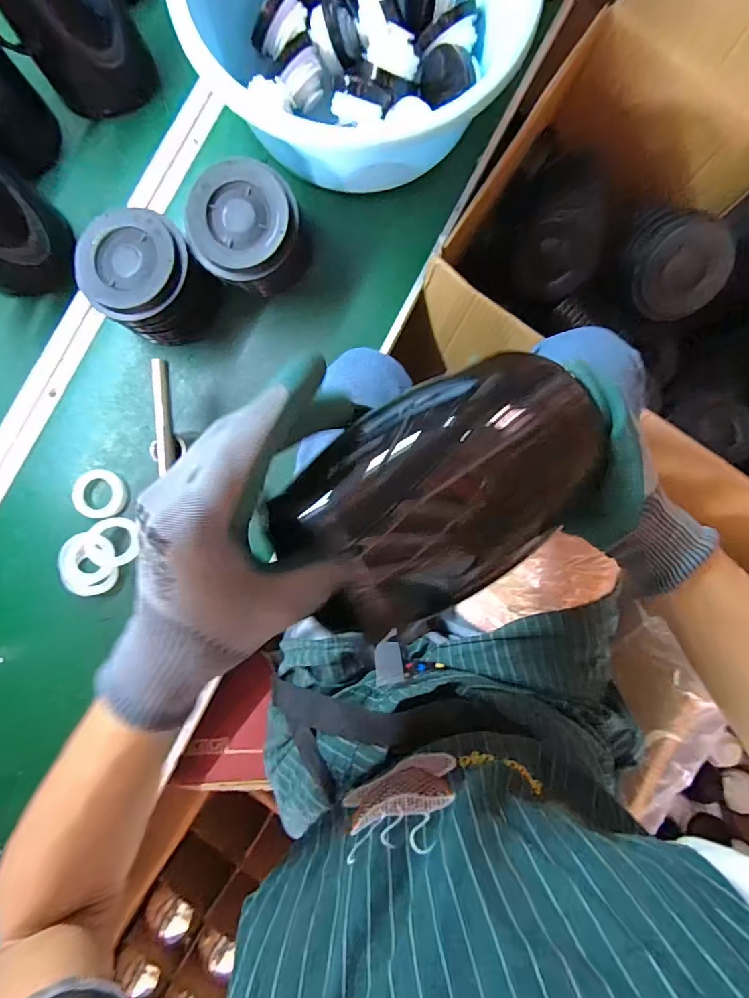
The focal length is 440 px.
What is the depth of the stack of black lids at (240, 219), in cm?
51.3
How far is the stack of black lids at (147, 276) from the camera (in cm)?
50.3
